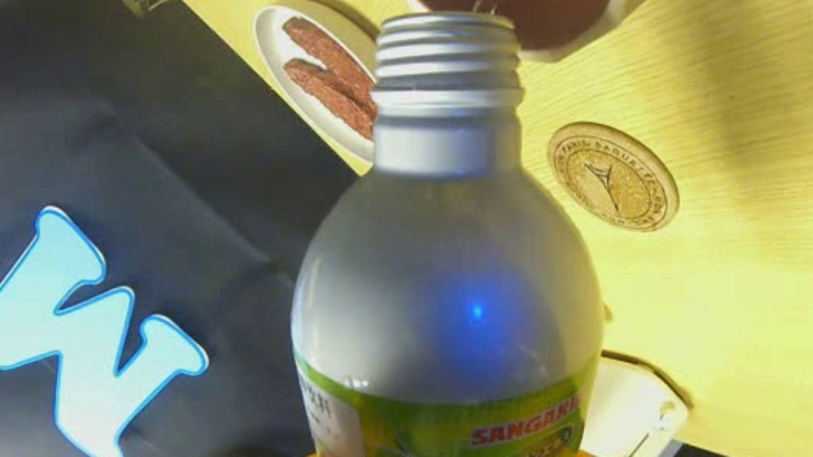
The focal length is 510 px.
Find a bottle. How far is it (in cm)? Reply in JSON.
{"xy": [449, 346], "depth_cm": 7.9}
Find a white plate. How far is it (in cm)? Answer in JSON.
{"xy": [279, 51], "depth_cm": 46.2}
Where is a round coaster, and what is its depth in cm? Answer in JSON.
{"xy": [612, 175], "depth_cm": 31.5}
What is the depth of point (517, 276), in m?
0.083
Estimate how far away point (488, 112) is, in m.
0.085
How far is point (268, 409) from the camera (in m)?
0.664
